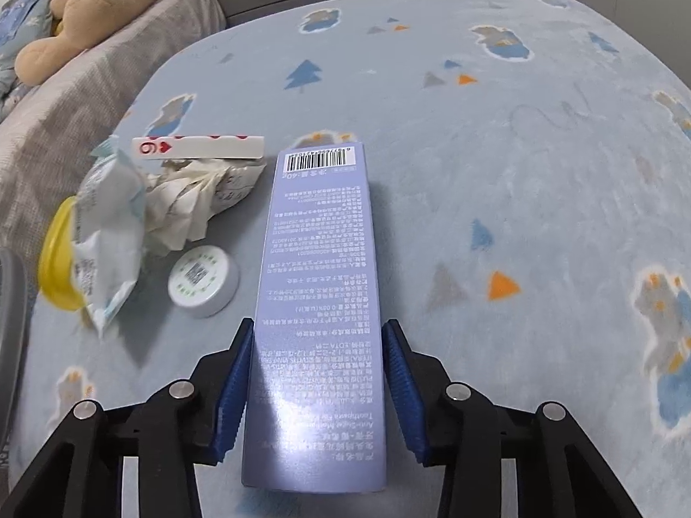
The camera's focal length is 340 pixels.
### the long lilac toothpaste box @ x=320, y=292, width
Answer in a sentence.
The real-world width of the long lilac toothpaste box @ x=320, y=292 is close to 1.7 inches.

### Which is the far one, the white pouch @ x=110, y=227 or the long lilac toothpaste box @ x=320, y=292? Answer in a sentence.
Of the white pouch @ x=110, y=227 and the long lilac toothpaste box @ x=320, y=292, the one farther from the camera is the white pouch.

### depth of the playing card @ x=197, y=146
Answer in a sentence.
The distance between the lens and the playing card @ x=197, y=146 is 7.4 inches.

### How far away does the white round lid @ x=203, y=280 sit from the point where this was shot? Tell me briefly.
The depth of the white round lid @ x=203, y=280 is 6.5 inches.

